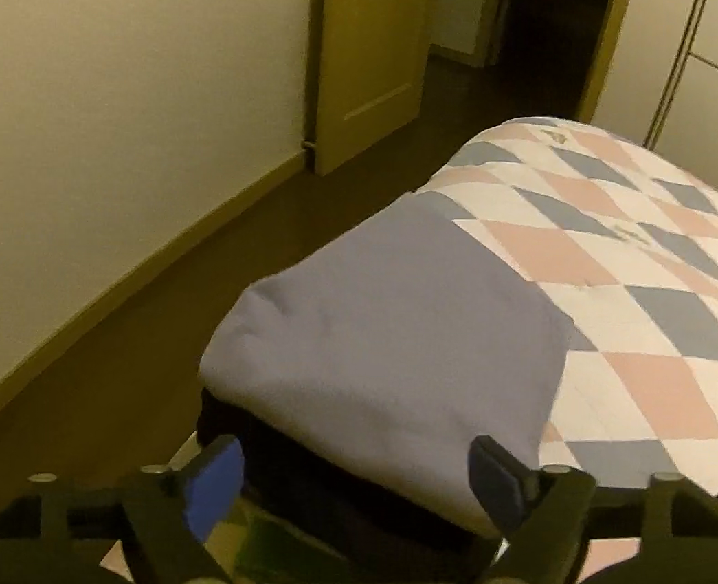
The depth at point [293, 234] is 1656 mm.
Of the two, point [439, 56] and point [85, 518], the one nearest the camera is point [85, 518].
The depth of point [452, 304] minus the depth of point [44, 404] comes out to -765 mm.
